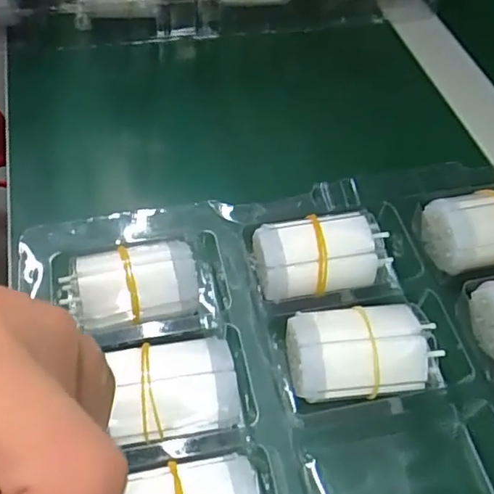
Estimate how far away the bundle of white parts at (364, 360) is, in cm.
25.0
